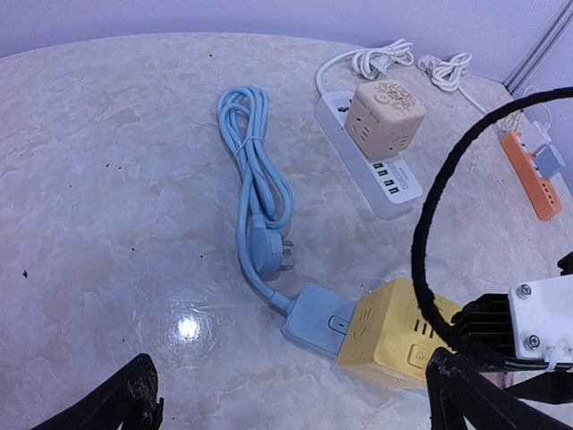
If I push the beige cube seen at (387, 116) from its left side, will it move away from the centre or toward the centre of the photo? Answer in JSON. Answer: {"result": "away from the centre"}
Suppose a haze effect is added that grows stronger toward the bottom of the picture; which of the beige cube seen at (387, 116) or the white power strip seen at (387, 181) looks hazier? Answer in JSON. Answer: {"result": "the white power strip"}
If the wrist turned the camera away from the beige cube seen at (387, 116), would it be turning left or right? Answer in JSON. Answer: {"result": "left"}
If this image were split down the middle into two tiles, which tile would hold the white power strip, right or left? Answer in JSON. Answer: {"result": "right"}
